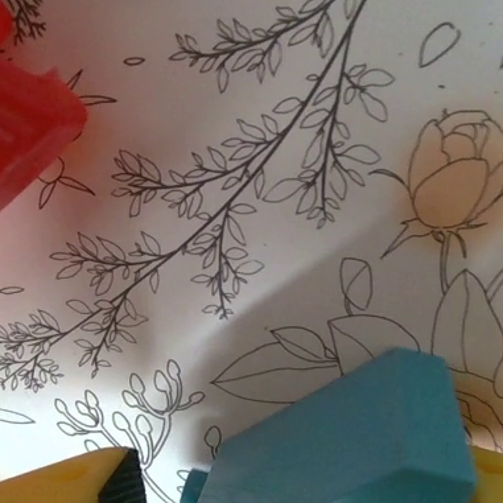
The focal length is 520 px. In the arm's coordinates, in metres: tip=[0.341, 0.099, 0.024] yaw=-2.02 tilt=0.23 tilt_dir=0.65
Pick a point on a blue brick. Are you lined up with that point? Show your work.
Blue brick: pixel (338, 457)
Where the gripper would land: (282, 468)
Offset right in the picture ≈ 0.010 m
Offset up in the picture ≈ 0.013 m
Picture right, in the arm's axes = (cos(yaw), sin(yaw)) = (cos(-2.02), sin(-2.02)) = (-0.434, -0.901)
Picture up, in the arm's axes = (-sin(yaw), cos(yaw)) = (0.901, -0.434)
Move = offset right × picture right + offset up × picture up = 0.010 × (-0.434, -0.901) + 0.013 × (0.901, -0.434) = (0.007, -0.015) m
New position = tip + move = (0.341, 0.099) + (0.007, -0.015) = (0.348, 0.084) m
Length of the move = √(0.007² + (-0.015)²) = 0.017 m
Lined up (within 0.02 m)? 0.017 < 0.02, so yes
